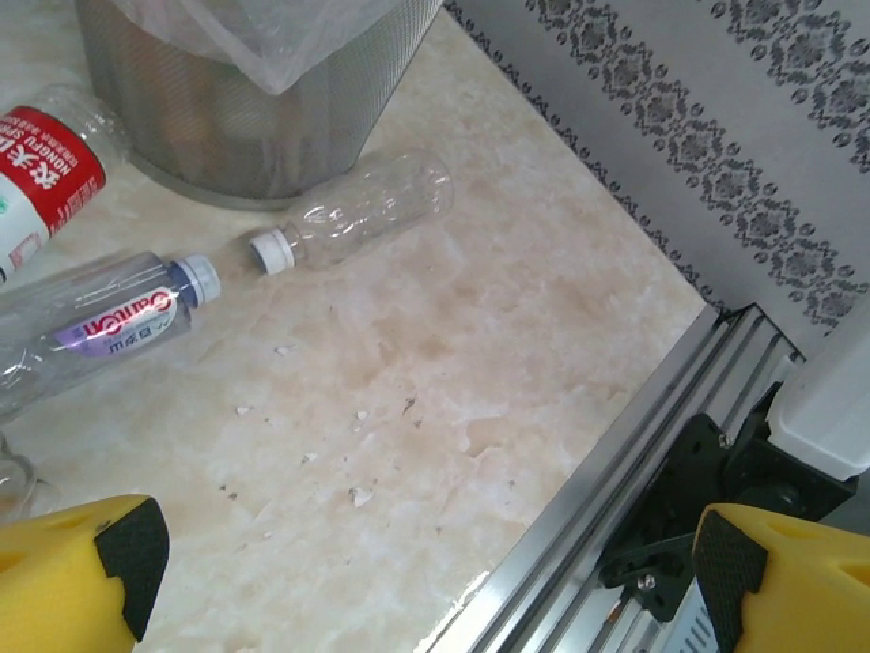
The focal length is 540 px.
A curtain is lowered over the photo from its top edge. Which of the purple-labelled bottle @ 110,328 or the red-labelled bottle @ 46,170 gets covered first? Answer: the red-labelled bottle
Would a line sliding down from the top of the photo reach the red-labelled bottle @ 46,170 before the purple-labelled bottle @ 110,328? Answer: yes
